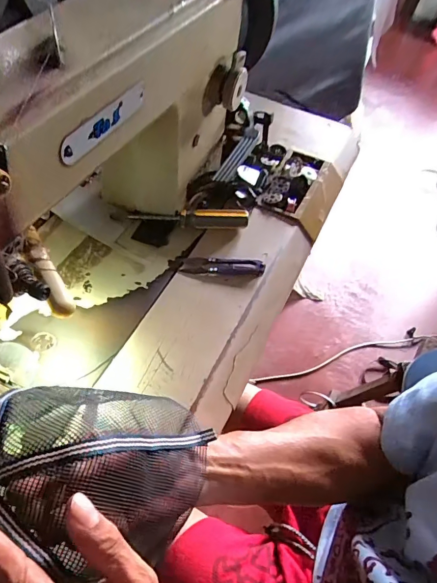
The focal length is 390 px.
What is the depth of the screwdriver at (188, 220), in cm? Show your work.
Edge pixels: (127, 218), (249, 218)
True size parallel to the image plane ~ 15.1 cm
Size in the image = 249 - 127 = 122 px
Distance from the camera = focal length * true size / size in the image = 390 * 15.1 / 122 = 48.3 cm
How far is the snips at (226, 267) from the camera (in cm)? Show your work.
Edge pixels: (177, 266), (265, 269)
True size parallel to the image plane ~ 10.3 cm
Size in the image = sqrt((265 - 177)**2 + (269 - 266)**2) = 88 px
Distance from the camera = focal length * true size / size in the image = 390 * 10.3 / 88 = 45.6 cm
